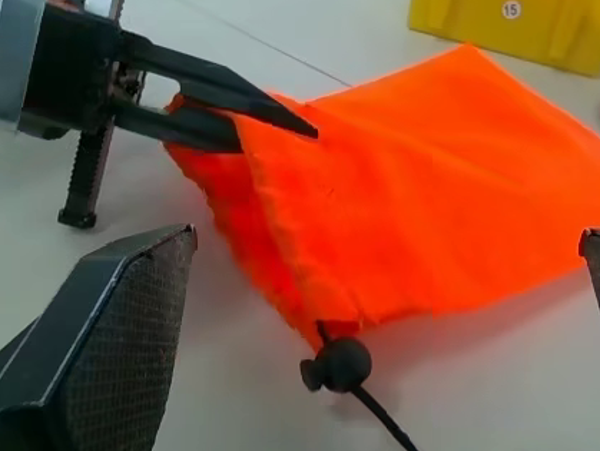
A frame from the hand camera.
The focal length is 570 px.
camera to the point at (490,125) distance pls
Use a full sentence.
In camera coordinates, the point at (490,125) has a depth of 28.4 cm.
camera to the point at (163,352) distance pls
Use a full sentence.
In camera coordinates, the point at (163,352) has a depth of 8.5 cm.
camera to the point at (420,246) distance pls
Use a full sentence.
In camera coordinates, the point at (420,246) has a depth of 20.6 cm.
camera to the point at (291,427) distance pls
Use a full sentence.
In camera coordinates, the point at (291,427) has a depth of 17.3 cm.
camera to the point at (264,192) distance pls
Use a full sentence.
In camera coordinates, the point at (264,192) has a depth of 19.3 cm.
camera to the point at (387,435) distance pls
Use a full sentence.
In camera coordinates, the point at (387,435) has a depth of 17.3 cm.
